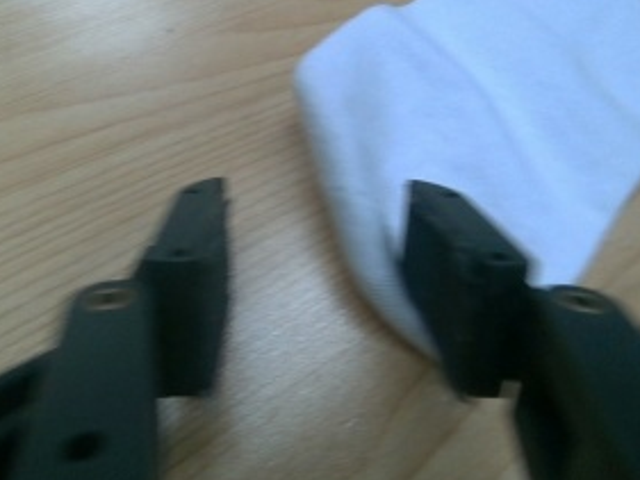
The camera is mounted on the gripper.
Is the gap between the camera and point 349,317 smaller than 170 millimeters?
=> yes
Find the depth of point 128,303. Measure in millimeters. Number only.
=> 70
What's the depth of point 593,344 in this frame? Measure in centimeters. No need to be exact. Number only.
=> 7
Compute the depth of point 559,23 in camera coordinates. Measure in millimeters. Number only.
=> 154
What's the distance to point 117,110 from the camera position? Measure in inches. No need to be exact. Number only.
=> 5
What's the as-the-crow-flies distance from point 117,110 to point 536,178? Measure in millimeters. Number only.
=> 110
